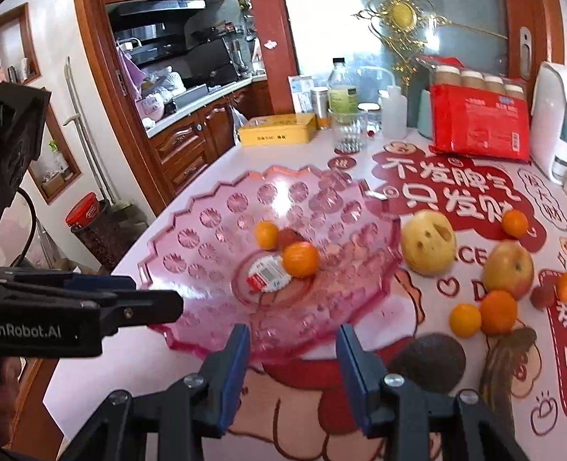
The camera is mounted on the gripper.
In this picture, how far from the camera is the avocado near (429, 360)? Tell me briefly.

From where the picture was taken, the avocado near (429, 360) is about 148 millimeters away.

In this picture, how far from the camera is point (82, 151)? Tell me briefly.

From where the picture was taken, point (82, 151) is about 1029 millimeters away.

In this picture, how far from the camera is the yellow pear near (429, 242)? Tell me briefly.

From where the picture was taken, the yellow pear near (429, 242) is about 230 millimeters away.

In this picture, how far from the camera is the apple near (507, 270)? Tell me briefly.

From where the picture was taken, the apple near (507, 270) is about 188 millimeters away.

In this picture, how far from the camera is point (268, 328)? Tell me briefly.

From where the picture was taken, point (268, 328) is about 233 millimeters away.

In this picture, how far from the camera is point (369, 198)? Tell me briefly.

From where the picture was taken, point (369, 198) is about 279 millimeters away.

